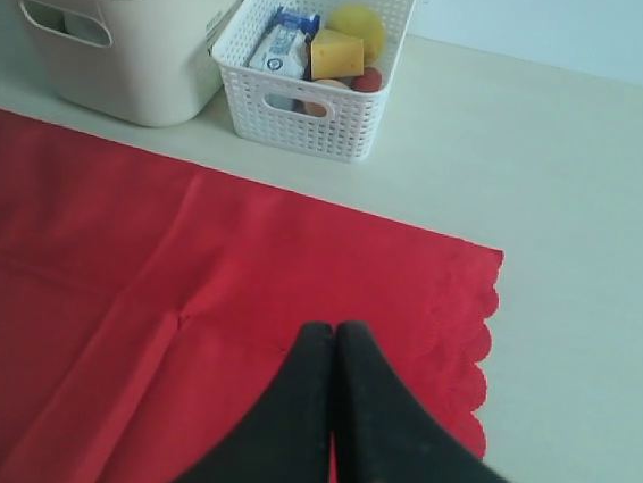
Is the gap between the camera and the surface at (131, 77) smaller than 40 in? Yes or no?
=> Yes
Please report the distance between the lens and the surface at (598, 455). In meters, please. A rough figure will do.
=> Roughly 0.37 m from the viewpoint.
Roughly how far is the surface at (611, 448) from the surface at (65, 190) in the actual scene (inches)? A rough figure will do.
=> Straight line: 17 in.
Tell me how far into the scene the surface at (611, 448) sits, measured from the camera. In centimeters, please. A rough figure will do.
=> About 37 cm from the camera.
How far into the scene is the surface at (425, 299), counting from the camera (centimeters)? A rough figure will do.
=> 42 cm or so.
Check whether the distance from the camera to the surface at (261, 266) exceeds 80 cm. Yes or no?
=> No
